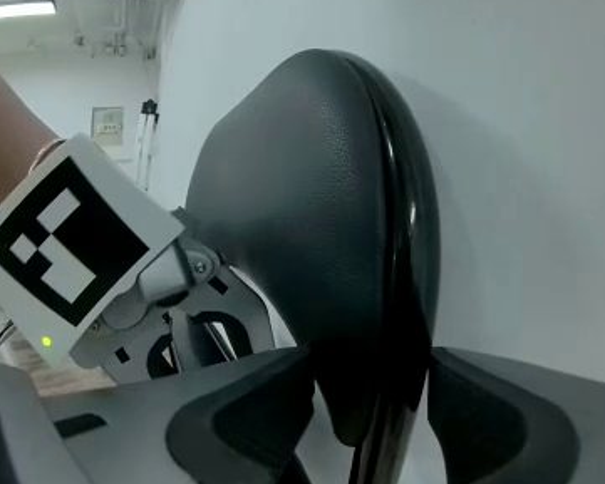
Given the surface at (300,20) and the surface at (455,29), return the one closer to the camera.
the surface at (455,29)
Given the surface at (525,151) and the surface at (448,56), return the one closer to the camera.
the surface at (525,151)
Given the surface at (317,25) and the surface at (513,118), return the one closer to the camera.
the surface at (513,118)
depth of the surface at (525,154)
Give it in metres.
~0.097 m
